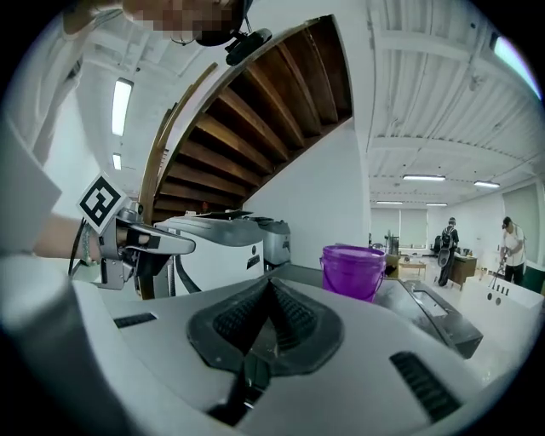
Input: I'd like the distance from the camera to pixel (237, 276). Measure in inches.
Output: 22.4 inches
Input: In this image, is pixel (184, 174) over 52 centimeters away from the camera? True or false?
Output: true
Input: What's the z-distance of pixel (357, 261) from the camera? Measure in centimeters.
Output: 23.8 centimeters
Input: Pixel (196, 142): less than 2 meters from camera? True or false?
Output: true
